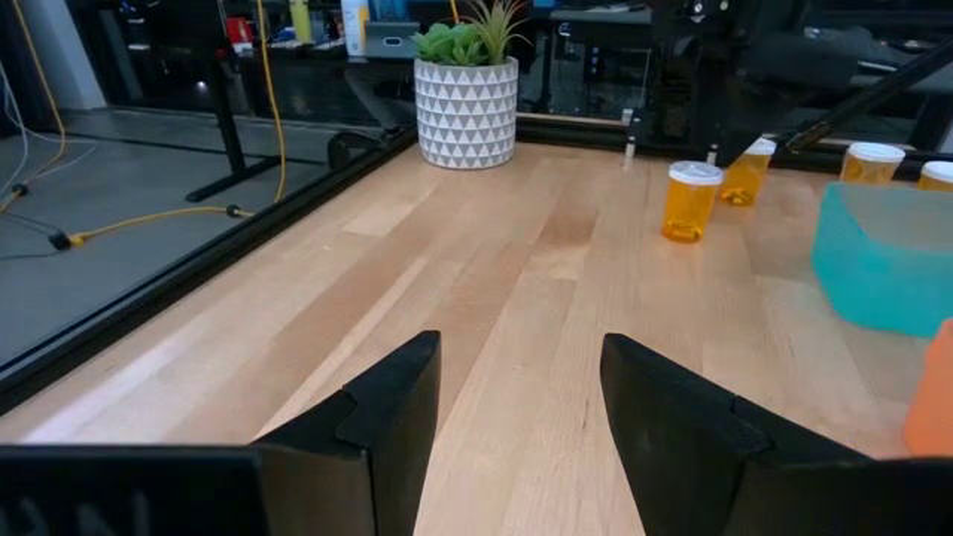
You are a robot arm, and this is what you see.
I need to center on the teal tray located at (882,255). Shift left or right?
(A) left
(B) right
(B)
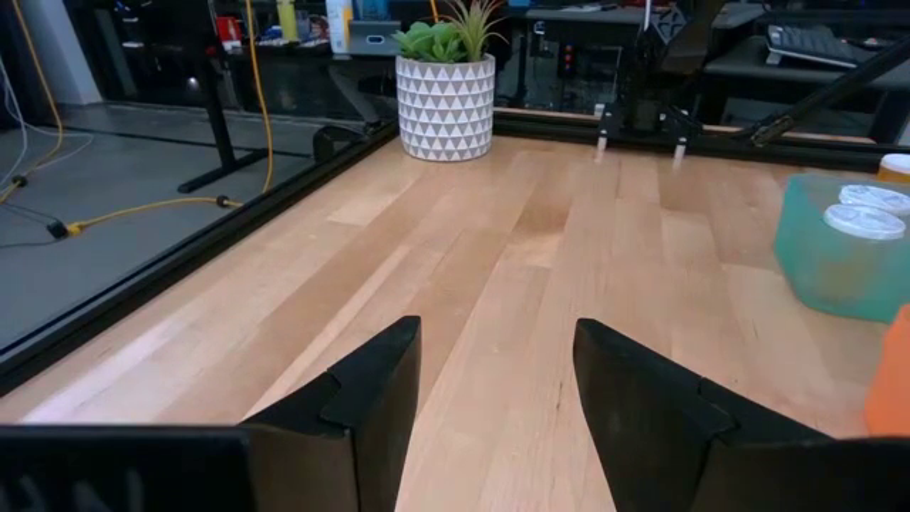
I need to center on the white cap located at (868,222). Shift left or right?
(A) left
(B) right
(B)
